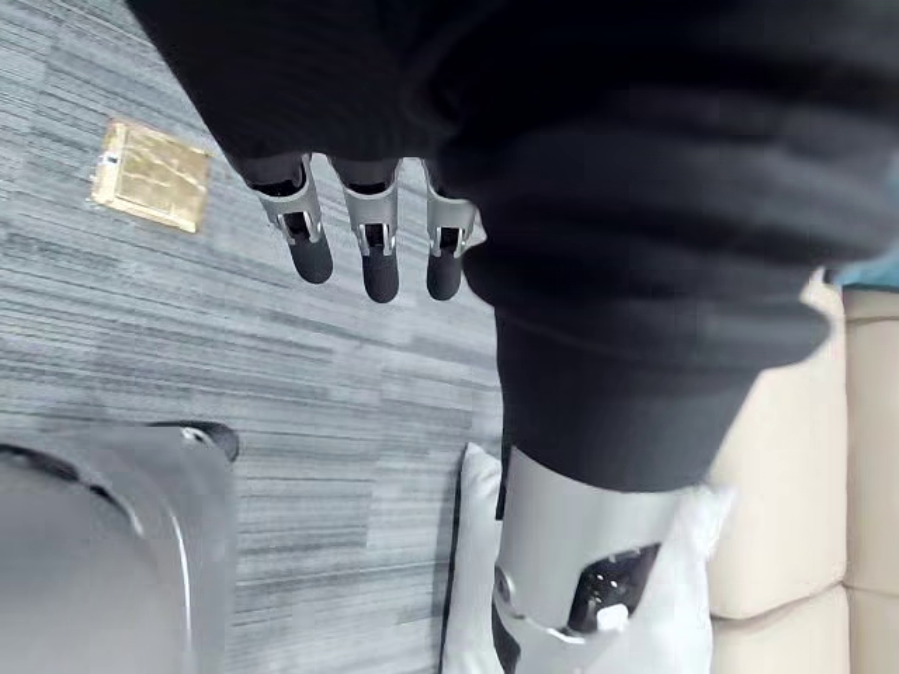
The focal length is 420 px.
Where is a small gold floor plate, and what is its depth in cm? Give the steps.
Pixel: (152, 173)
Endpoints: (140, 216), (167, 135)
Size in pixels = sqrt((167 - 140)^2 + (216 - 135)^2) = 85 px
Real size: about 10.7 cm
Depth = focal length * real size / size in pixels = 420 * 10.7 / 85 = 52.9 cm
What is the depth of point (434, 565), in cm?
70.8
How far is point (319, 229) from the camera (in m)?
0.162
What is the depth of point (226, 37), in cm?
7.0
